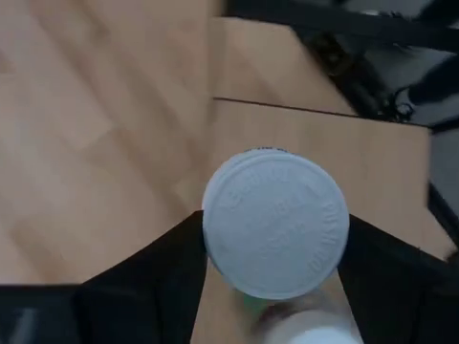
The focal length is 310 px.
### How far should the jaws open to grab the white cap near [276, 221]? Measure in inches. Format: JSON
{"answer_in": 1.6}

